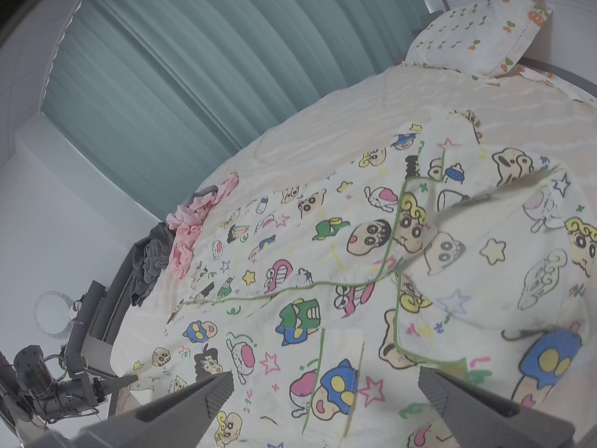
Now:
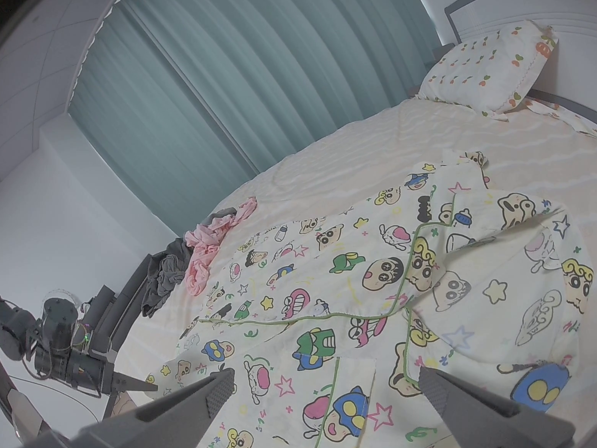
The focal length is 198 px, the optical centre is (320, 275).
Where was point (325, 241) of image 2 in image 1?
[307, 208]
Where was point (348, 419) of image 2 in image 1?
[337, 395]
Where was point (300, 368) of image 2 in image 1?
[284, 343]
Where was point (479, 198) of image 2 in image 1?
[471, 153]
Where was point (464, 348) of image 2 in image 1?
[461, 313]
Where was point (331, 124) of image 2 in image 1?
[315, 95]
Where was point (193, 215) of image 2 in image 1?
[175, 198]
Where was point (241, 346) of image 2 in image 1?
[224, 324]
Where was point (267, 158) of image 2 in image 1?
[251, 134]
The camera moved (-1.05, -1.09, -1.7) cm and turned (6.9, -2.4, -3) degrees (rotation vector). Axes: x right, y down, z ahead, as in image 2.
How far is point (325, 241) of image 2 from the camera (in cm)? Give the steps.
In image 1: (307, 208)
Lens distortion: small
Without the rotation = (307, 208) rotated by (-6.9, 2.4, 3) degrees = (318, 233)
Disparity in y = 233 - 241 = -8 px, too small to triangulate
Depth by eye: about 31.3 cm
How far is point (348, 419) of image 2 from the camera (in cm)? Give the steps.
In image 1: (337, 395)
Lens distortion: too large to triangulate
Depth by eye: about 14.4 cm
